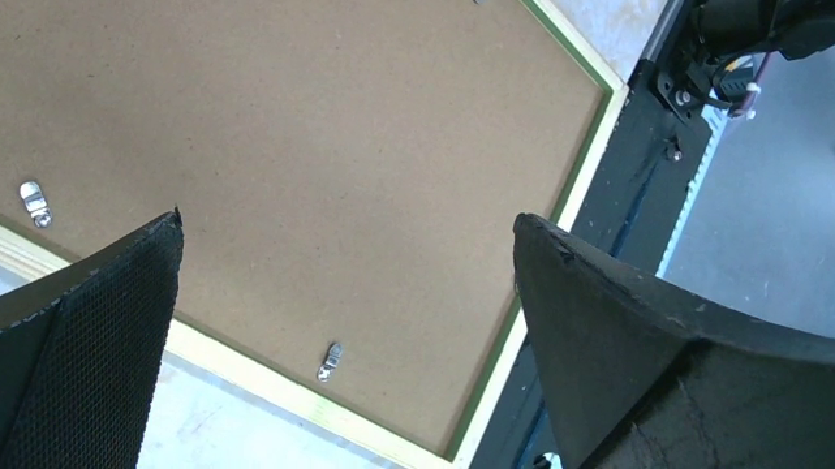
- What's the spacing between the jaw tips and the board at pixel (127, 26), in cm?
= 19.4
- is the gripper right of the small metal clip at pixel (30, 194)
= Yes
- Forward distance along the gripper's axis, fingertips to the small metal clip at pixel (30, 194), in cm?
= 7.3
